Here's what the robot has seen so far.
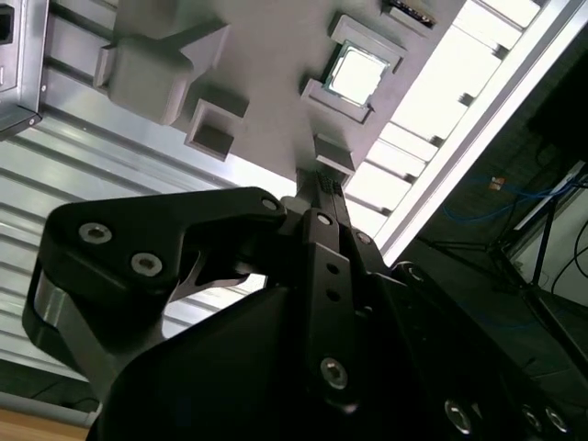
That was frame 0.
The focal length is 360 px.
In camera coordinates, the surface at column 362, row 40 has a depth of 0.256 m.
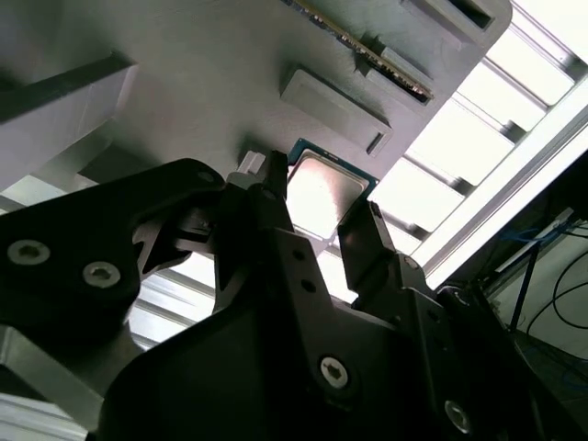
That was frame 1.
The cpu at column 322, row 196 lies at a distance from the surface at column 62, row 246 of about 0.100 m.
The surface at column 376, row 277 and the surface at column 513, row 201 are 0.147 m apart.
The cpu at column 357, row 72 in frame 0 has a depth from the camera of 0.264 m.
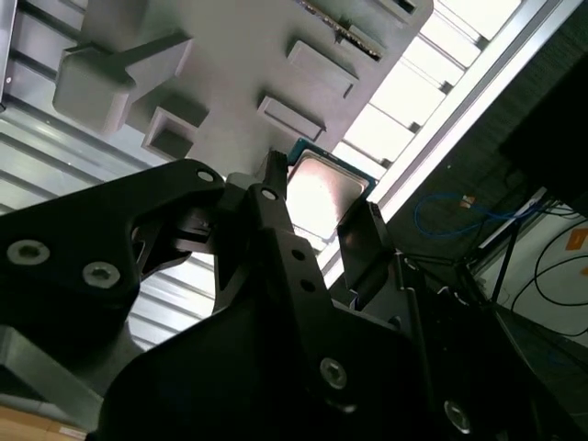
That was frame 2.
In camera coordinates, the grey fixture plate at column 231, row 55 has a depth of 0.280 m.
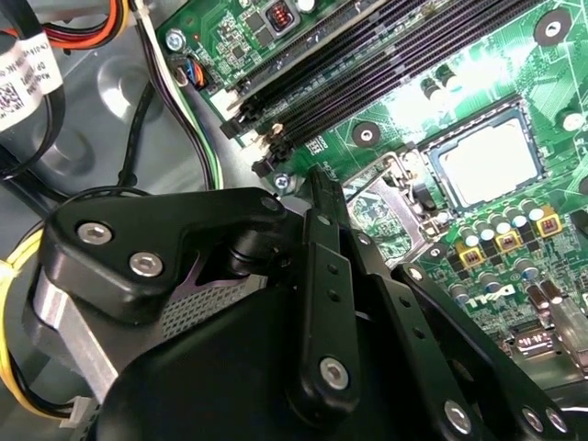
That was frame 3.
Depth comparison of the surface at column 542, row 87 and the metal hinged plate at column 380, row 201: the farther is the metal hinged plate at column 380, row 201.
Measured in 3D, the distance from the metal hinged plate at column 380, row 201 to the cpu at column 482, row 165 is 0.046 m.
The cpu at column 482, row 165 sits 0.155 m from the camera.
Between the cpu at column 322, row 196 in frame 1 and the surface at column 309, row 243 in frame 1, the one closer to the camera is the surface at column 309, row 243 in frame 1.
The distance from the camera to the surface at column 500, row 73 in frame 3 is 0.140 m.
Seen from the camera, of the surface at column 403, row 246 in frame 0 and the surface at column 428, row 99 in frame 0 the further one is the surface at column 403, row 246 in frame 0.
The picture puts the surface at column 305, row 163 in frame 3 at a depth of 0.167 m.
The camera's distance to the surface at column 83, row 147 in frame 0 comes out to 0.320 m.
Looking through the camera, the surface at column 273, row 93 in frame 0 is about 0.286 m away.
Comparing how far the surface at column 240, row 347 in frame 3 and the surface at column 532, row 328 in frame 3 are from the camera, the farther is the surface at column 532, row 328 in frame 3.
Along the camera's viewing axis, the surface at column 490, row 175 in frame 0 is 1.283 m out.
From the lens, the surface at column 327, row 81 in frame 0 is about 0.270 m away.
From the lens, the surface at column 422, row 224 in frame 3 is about 0.178 m away.
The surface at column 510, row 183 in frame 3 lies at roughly 0.159 m from the camera.
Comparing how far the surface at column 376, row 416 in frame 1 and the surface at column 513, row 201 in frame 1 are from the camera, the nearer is the surface at column 376, row 416 in frame 1.
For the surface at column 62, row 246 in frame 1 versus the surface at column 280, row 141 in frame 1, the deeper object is the surface at column 280, row 141 in frame 1.
